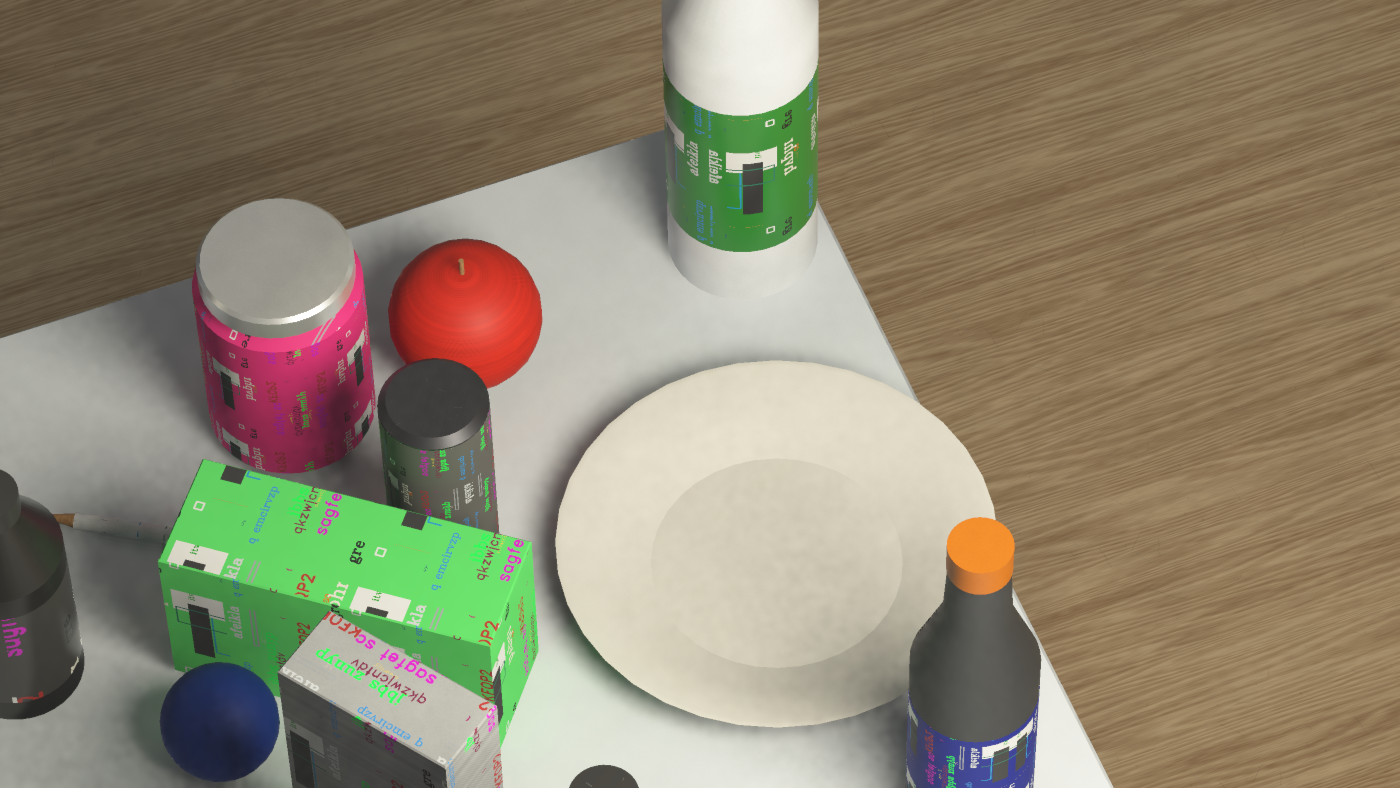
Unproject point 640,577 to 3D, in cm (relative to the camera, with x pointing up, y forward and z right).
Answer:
(-8.9, 285.9, -2.9)

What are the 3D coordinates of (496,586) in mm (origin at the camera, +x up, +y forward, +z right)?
(-90, 2749, -95)

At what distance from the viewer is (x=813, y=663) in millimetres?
2831

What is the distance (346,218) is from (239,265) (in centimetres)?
105.8

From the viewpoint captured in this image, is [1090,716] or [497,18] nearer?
[1090,716]

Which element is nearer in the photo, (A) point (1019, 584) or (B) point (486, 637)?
(B) point (486, 637)

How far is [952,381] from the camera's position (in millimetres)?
3793

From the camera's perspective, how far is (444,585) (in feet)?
9.022

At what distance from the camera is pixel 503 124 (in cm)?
392.0

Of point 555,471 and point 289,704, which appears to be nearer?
point 289,704

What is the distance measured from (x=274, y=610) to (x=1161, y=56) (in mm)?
1329

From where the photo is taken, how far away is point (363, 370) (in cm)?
287.3

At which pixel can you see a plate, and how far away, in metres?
[765, 540], 2.873 metres

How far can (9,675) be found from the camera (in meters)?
2.791

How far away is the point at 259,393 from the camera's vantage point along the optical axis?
2.844 metres

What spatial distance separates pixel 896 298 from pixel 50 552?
117.4 cm

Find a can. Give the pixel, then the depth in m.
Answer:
(439, 443), 2.753 m

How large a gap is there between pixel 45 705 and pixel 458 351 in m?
0.267

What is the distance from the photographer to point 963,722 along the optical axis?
2.661 metres
